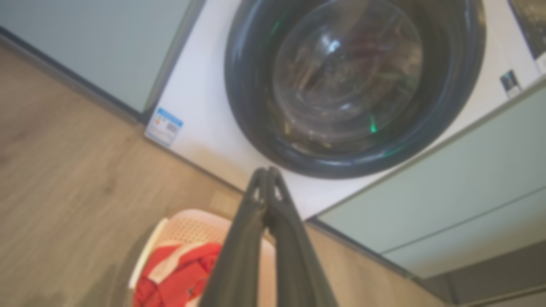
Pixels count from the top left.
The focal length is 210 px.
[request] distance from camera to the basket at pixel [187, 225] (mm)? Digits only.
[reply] 419
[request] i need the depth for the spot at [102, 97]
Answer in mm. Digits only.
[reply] 530
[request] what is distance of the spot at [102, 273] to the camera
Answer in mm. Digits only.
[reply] 379
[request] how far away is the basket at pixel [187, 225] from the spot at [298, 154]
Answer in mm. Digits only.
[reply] 293
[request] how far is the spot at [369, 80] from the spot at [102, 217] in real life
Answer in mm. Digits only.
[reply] 644
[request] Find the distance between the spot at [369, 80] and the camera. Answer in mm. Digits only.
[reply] 450
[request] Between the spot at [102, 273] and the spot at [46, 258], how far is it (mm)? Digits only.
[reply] 94
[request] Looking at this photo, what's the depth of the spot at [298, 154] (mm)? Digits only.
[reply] 522
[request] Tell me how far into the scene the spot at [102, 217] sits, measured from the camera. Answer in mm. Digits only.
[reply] 434
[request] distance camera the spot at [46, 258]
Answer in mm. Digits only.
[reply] 342
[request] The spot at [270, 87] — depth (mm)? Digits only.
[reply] 452
